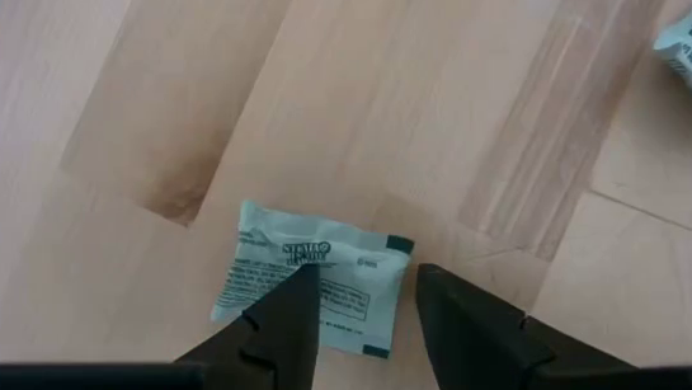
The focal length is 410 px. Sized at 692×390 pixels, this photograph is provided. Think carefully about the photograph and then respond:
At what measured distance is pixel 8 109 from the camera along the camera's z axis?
0.122 m

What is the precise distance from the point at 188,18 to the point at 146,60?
0.017m

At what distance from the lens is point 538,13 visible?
110mm

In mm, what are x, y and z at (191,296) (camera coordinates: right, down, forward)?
(-44, 29, 113)

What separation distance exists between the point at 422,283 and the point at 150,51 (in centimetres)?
10.1

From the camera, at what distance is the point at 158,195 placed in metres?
0.116

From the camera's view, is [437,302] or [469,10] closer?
[437,302]

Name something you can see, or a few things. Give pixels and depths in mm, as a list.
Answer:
- packet (340, 264): 107 mm

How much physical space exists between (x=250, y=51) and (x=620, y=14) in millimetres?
97

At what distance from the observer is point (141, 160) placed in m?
0.117

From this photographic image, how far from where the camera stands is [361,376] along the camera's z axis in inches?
4.25

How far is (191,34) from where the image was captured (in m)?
0.118

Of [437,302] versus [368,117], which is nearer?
[437,302]

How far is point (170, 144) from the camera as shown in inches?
4.59

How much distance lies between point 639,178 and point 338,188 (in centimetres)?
7.6

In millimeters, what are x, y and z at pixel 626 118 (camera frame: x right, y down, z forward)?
(70, -19, 106)

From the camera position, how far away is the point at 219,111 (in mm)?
116
